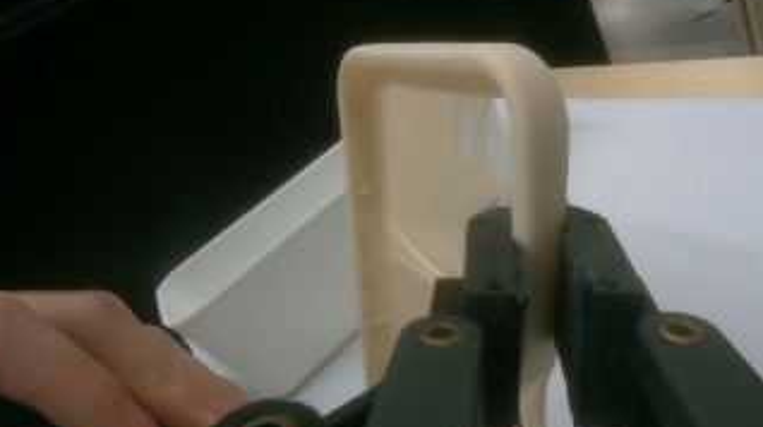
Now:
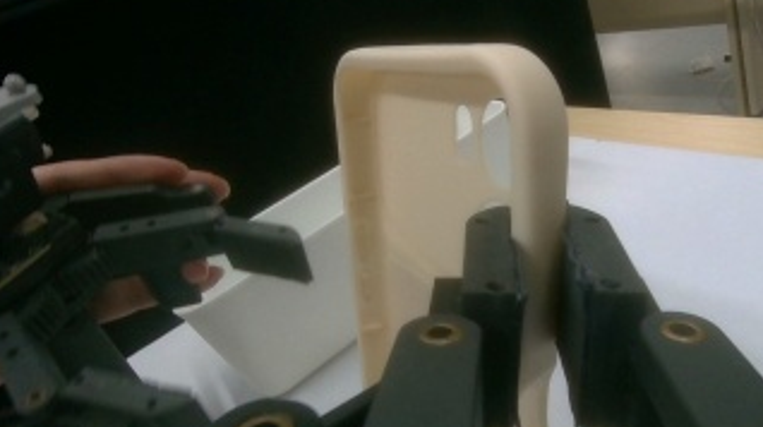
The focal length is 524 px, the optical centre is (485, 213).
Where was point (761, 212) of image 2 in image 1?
[762, 154]
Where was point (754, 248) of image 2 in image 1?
[757, 193]
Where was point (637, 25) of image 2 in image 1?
out of view
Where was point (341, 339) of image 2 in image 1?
[346, 330]
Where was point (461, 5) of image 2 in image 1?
out of view
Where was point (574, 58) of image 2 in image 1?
[568, 18]
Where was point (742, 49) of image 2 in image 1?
out of view
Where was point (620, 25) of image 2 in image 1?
out of view
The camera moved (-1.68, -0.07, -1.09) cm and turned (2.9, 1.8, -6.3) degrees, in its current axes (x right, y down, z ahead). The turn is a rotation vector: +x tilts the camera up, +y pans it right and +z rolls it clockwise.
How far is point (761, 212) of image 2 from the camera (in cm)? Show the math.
Match in image 1: (762, 154)
Lens distortion: small
With the camera's turn undone = (762, 154) rotated by (-2.9, -1.8, 6.3) degrees = (744, 211)
Parallax in x = 744 - 761 = -17 px
Pixels from centre = 744 - 485 = 259 px
Depth = (focal length · move right - pixels from centre · move ahead) / parallax = (524 · (-1.68) - 259 · (-1.09)) / (-17) = (-880.32 - (-282.31)) / (-17) = -598.01 / (-17) = 35.2 cm
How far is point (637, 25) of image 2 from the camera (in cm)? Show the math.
Match in image 1: out of view, so can't triangulate
Depth by eye ≈ 185.8 cm
